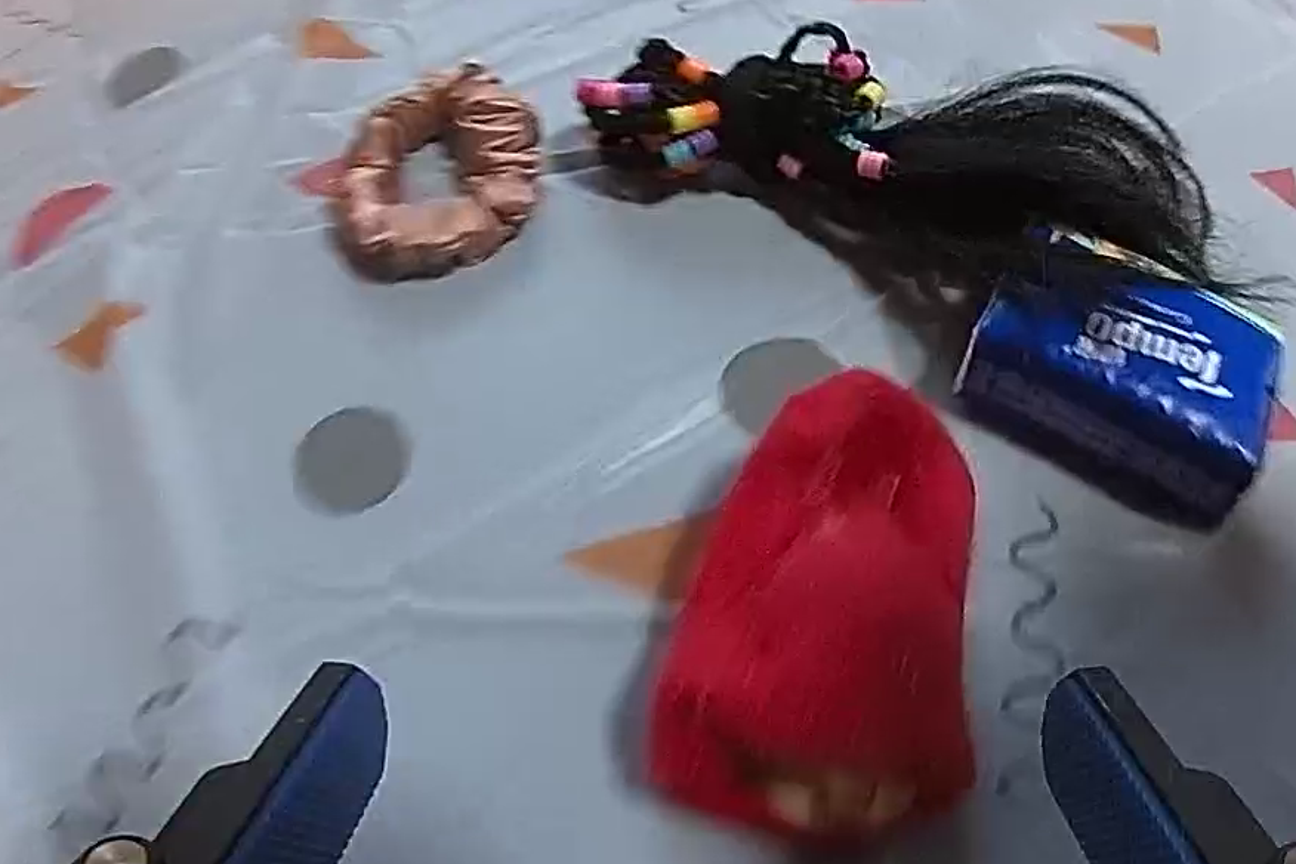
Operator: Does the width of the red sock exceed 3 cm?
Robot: yep
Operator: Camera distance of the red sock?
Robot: 14.2 cm
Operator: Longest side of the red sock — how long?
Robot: 8.1 cm
